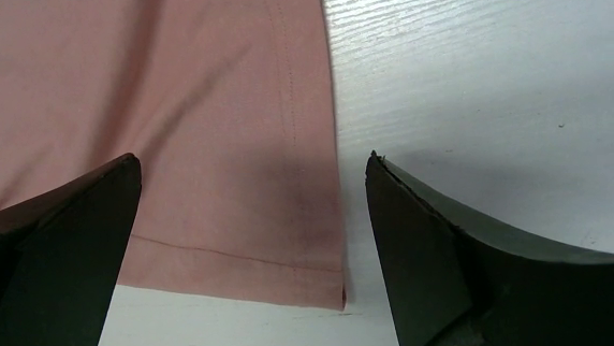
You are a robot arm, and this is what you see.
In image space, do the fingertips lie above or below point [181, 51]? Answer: below
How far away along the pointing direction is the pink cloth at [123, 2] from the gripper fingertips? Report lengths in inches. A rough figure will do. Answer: about 4 in
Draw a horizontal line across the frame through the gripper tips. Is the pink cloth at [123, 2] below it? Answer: no
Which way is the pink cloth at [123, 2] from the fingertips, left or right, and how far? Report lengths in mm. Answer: 74 mm left
